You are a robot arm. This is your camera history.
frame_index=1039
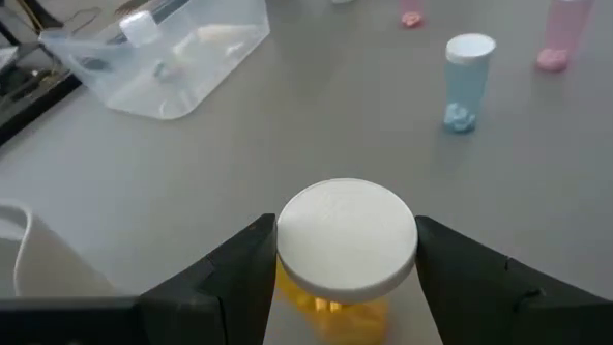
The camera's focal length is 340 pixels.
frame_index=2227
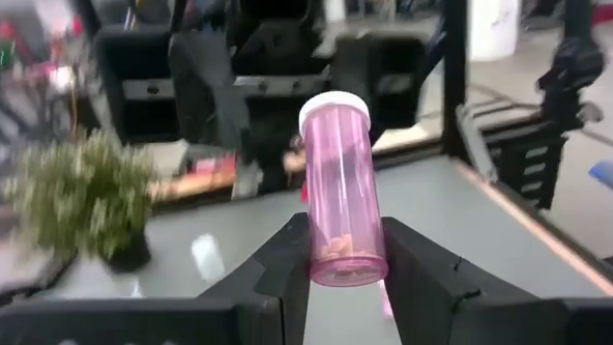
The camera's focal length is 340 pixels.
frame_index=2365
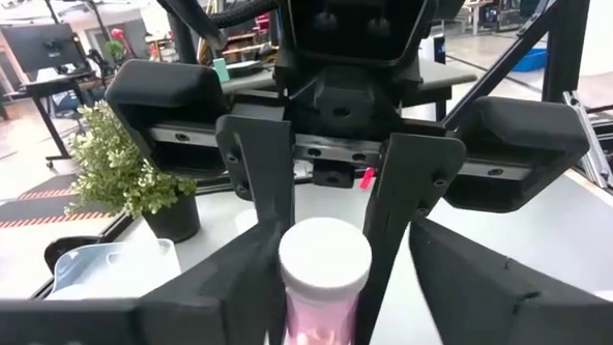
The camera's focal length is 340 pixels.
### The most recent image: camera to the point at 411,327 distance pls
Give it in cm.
29.9 cm.

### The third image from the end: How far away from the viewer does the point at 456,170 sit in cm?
20.9 cm.

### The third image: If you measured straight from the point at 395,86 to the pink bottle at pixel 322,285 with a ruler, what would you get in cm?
8.4 cm.

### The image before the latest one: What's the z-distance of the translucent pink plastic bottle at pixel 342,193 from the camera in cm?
10.0 cm.

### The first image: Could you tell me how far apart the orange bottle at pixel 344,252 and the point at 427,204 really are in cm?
12.1 cm.

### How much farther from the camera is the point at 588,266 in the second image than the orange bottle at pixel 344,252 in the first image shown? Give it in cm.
28.6 cm.

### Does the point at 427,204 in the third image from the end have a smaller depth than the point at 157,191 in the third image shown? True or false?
True.

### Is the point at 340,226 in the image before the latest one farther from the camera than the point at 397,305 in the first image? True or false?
False.

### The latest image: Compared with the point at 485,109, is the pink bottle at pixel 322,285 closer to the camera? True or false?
True.

